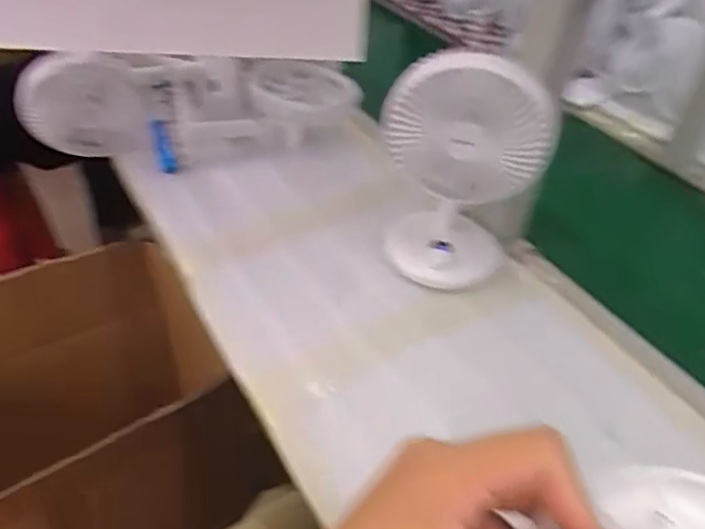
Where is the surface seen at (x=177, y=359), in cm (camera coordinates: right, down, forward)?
(-32.2, 17.5, 110.9)

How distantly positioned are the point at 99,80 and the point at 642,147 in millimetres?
701

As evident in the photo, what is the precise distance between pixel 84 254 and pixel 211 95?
419 mm

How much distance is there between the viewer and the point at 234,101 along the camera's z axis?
30.16 inches

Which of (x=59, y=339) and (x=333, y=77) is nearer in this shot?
(x=333, y=77)

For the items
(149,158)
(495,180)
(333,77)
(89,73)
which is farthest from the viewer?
(333,77)

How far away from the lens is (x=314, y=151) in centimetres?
78.3

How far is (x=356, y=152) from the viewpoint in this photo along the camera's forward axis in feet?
2.496

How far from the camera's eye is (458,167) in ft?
1.687

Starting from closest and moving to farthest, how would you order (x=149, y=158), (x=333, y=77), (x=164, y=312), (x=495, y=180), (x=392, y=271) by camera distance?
1. (x=495, y=180)
2. (x=392, y=271)
3. (x=149, y=158)
4. (x=333, y=77)
5. (x=164, y=312)

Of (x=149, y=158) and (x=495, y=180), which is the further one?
(x=149, y=158)

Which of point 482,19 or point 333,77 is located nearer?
point 333,77

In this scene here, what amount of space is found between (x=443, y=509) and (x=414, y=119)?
0.346 meters

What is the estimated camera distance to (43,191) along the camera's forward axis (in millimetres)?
1524

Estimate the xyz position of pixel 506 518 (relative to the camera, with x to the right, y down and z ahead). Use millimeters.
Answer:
(60, 99, 236)

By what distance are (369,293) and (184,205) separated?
0.291 metres

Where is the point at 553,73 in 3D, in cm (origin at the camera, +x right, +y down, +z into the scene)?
(17.2, -16.4, 51.8)

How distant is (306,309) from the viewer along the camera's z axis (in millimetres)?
581

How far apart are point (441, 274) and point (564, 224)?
0.995 ft

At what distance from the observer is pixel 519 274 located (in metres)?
0.589

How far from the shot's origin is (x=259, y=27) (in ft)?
1.698

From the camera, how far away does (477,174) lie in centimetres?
51.6

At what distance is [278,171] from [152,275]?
37.3cm
